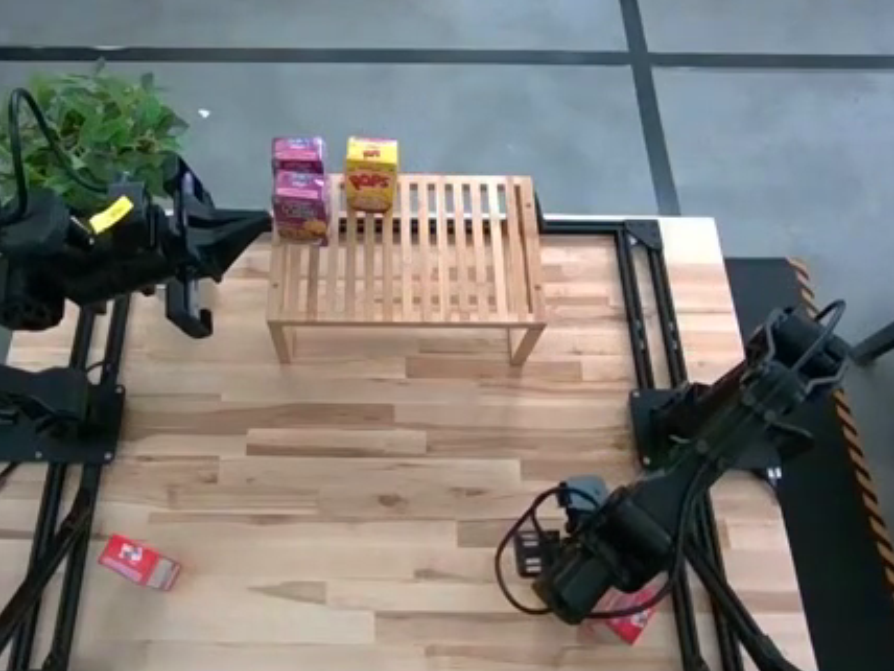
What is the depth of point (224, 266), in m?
0.634
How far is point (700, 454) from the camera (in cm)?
63.2
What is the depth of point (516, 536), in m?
0.802
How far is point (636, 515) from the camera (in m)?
0.634
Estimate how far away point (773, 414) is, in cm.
61.8
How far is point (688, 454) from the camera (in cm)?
63.6
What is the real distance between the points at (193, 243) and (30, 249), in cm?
13.2
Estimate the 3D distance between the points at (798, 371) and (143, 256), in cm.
65.1
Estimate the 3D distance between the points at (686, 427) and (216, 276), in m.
0.666
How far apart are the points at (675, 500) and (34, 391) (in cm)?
77.8
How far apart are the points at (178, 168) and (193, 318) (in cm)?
15.9
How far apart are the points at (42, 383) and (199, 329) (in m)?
0.424
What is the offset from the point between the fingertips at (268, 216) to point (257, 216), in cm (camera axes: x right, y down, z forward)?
-0.9, 0.1, -0.5
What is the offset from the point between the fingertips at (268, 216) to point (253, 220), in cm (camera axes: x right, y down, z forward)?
-1.2, 0.5, -0.6
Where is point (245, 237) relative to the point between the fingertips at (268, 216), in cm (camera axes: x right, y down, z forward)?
-2.2, 1.9, 0.2
